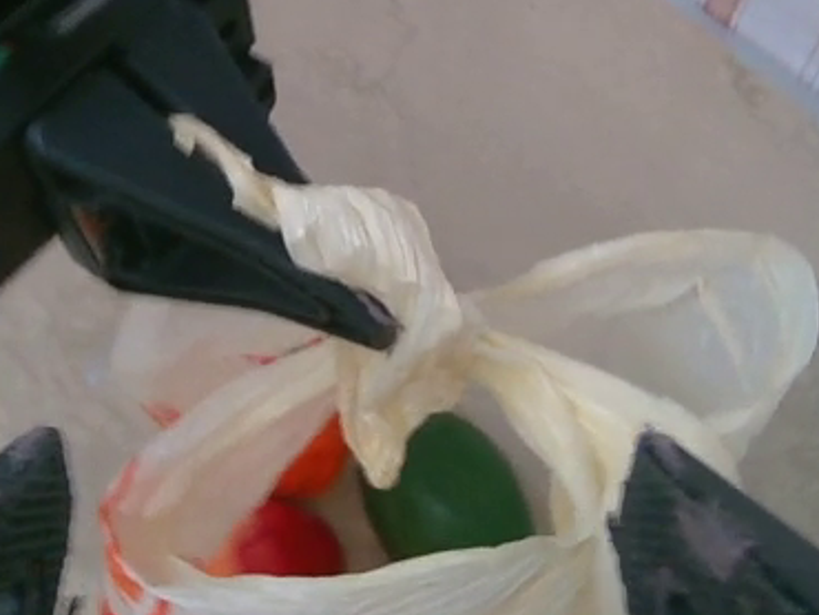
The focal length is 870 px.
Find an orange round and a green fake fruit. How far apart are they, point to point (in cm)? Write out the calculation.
Orange round: pixel (315, 470), depth ≈ 37.9 cm
Green fake fruit: pixel (459, 498), depth ≈ 35.0 cm
Difference in the image plane ≈ 5.9 cm
Depth difference = 37.9 − 35.0 = 2.9 cm
Total distance = √(difference in the image plane² + depth difference²) = √(5.9² + 2.9²) = 6.6 cm
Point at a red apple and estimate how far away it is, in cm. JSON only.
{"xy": [282, 540], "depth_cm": 35.0}
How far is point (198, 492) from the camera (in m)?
0.23
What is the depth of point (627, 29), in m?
0.65
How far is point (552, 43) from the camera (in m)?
0.64
